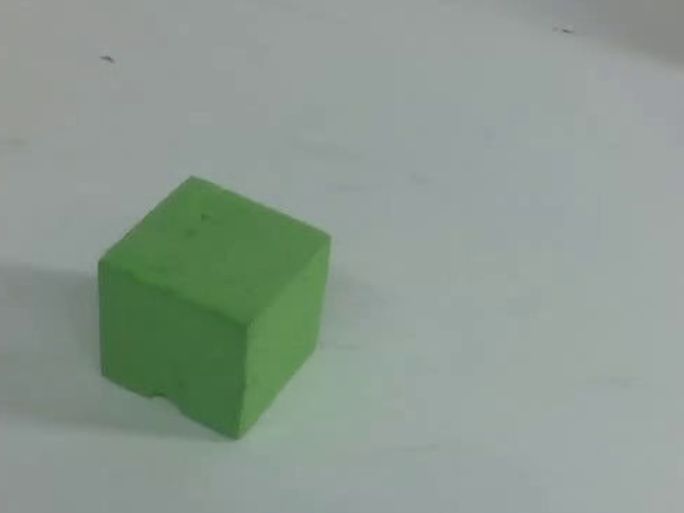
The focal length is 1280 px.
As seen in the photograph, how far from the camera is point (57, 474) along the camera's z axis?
25.6 cm

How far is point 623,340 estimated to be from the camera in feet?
1.01

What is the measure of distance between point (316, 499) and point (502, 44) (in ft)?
0.62

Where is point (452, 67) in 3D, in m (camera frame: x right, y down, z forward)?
(0.033, -0.056, 0.387)

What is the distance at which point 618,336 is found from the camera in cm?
30.7

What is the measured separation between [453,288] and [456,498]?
0.07m

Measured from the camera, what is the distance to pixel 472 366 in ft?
0.96

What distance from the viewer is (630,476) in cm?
27.4

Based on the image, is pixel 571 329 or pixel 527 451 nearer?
pixel 527 451

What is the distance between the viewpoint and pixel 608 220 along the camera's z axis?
341mm

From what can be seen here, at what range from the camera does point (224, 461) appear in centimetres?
26.4

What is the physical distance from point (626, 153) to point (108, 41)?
0.15 meters

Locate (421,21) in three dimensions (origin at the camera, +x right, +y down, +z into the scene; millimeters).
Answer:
(25, -73, 404)

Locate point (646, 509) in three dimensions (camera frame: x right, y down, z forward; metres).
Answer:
(0.065, 0.054, 0.268)

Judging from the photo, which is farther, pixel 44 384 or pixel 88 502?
pixel 44 384

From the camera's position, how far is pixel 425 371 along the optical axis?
0.29 m

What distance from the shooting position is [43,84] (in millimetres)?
355

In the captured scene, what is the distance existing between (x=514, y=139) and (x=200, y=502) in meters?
0.16

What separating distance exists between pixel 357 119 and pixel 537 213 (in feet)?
0.19

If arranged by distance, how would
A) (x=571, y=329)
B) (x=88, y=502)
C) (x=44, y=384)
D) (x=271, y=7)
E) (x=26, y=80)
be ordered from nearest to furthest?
(x=88, y=502) < (x=44, y=384) < (x=571, y=329) < (x=26, y=80) < (x=271, y=7)

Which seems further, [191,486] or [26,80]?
[26,80]

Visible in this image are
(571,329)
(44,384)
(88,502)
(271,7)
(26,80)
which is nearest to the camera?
(88,502)

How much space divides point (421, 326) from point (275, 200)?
0.06m
